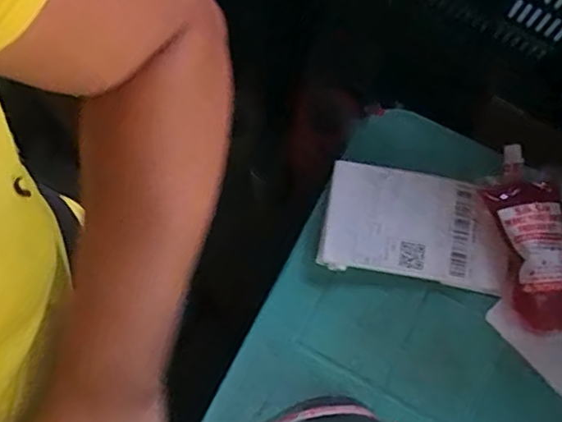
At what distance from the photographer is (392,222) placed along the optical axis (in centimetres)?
56.5

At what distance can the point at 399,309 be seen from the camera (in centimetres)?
55.4

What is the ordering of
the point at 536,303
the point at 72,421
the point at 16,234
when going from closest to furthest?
the point at 16,234, the point at 72,421, the point at 536,303

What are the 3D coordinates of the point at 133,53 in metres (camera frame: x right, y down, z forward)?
(-0.074, -0.079, 0.293)

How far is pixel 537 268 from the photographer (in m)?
0.53

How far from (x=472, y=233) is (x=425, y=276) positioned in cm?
6.3

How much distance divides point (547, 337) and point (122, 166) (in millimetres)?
439

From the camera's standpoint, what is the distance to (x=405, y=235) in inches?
22.16

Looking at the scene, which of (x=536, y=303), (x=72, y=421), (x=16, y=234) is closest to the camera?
(x=16, y=234)

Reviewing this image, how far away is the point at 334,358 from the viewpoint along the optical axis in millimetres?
549

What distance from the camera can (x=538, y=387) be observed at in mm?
548

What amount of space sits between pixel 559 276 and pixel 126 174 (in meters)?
0.42

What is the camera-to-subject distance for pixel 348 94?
916 mm

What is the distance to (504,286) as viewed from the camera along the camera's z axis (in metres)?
0.56

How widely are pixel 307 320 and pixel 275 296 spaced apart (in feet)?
0.13

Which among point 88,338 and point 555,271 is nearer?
point 88,338

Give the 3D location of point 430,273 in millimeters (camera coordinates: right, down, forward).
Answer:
(143, 60, 563)

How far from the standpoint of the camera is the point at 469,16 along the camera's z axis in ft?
2.21

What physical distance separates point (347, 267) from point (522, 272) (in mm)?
157

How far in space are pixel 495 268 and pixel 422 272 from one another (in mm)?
73

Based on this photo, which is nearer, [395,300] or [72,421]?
[72,421]

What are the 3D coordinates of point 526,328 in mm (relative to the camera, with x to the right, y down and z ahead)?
(230, 111, 554)

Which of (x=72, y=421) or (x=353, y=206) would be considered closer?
(x=72, y=421)
